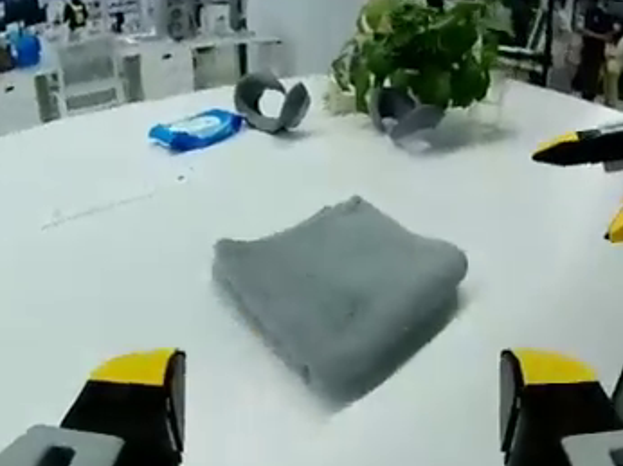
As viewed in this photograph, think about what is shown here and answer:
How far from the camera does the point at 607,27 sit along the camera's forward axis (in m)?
3.363

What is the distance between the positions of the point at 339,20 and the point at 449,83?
117.25 inches

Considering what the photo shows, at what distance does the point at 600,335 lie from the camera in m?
0.280

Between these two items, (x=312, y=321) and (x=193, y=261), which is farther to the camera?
(x=193, y=261)

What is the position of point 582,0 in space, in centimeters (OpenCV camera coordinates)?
(359.5, -303.3, 343.2)

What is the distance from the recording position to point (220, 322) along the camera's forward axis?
0.321 meters

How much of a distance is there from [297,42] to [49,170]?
2987 millimetres

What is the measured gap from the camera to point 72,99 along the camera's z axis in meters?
2.129

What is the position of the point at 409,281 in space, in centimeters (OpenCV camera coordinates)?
(8.3, 4.3, 32.0)

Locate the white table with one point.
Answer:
(11, 285)

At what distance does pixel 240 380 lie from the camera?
27.0cm

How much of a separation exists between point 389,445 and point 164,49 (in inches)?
113.26

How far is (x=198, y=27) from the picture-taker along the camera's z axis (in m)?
3.252

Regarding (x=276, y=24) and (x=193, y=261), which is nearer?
(x=193, y=261)

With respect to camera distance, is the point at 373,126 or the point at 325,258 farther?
the point at 373,126

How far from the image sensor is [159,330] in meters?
0.308

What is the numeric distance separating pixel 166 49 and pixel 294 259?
2.666 meters

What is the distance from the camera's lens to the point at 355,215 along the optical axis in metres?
0.411
